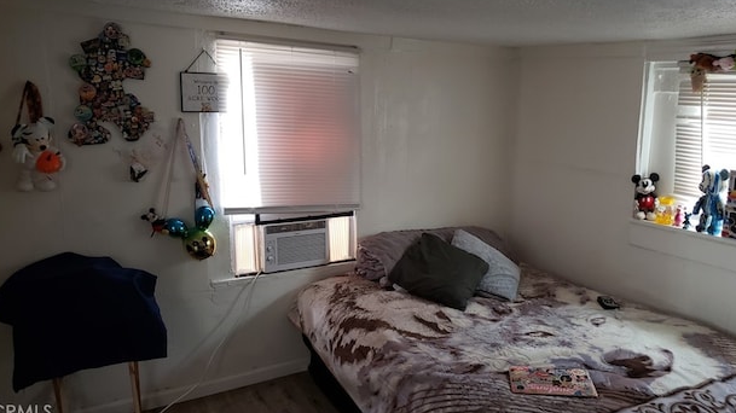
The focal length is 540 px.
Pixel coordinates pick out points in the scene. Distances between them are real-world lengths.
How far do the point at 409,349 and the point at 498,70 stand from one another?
222 cm

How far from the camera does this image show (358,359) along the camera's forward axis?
8.07 ft

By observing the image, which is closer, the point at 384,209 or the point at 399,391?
the point at 399,391

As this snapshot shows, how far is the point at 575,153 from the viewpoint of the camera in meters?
3.39

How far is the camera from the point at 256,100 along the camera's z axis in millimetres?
2926

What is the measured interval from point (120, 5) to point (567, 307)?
275 cm

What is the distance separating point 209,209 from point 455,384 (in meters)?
1.54

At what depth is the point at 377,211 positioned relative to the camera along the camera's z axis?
135 inches

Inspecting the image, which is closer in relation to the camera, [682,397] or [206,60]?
[682,397]

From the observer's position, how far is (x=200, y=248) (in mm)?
2834

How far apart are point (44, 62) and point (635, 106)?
3037 mm

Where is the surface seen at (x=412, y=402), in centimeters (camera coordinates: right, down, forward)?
(17, 76, 207)

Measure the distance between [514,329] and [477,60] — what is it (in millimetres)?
1887

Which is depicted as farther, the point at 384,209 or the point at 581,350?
the point at 384,209

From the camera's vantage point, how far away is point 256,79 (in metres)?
2.92

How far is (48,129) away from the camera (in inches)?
97.5

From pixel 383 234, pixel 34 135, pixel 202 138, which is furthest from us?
pixel 383 234

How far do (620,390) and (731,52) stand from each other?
68.4 inches

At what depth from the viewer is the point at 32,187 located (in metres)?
2.47

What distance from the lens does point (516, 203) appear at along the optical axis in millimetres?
3909

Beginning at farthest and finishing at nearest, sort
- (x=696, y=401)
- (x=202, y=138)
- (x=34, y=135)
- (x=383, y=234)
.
(x=383, y=234) → (x=202, y=138) → (x=34, y=135) → (x=696, y=401)

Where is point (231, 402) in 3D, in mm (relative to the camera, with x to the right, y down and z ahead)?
(-758, 1090, 2982)

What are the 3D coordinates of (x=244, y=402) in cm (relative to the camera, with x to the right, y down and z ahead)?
(-68, 109, 298)
